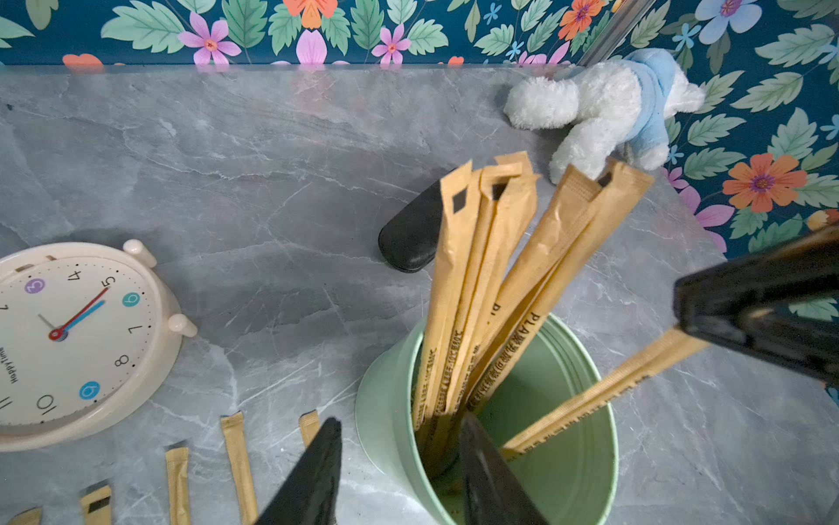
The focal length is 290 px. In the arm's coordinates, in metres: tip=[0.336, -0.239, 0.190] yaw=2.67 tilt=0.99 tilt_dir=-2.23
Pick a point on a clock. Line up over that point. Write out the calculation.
Clock: at (94, 325)
Where the gripper would land: (349, 432)
Error right in the picture ~ -0.184 m
Error up in the picture ~ 0.062 m
Picture right, in the arm's axes = (cos(yaw), sin(yaw)) = (cos(2.67), sin(2.67)) = (-0.891, 0.454)
Picture up, in the arm's axes = (-sin(yaw), cos(yaw)) = (-0.454, -0.891)
Move = error right * picture right + error up * picture up = -0.184 * (-0.891, 0.454) + 0.062 * (-0.454, -0.891) = (0.136, -0.139) m
Goal = tip + move = (0.336, -0.239) + (0.136, -0.139) = (0.472, -0.378) m
Distance to move = sqrt(0.136**2 + (-0.139)**2) = 0.194 m
Lined up before moving (within 0.02 m)? 0.194 >= 0.02, so no
